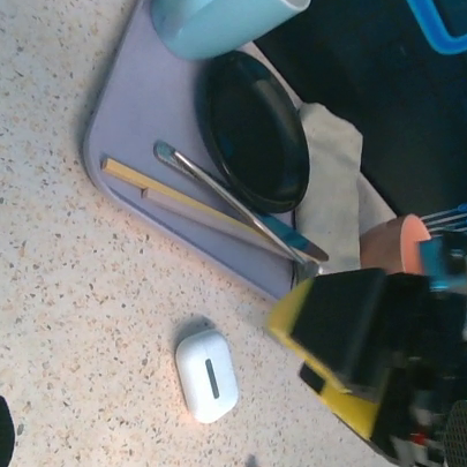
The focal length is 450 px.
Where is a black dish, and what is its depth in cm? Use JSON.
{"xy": [254, 130], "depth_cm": 40.6}
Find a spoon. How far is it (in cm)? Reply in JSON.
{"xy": [239, 200], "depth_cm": 36.9}
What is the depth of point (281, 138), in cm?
43.5
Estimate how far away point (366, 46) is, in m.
0.453
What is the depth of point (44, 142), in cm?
26.6
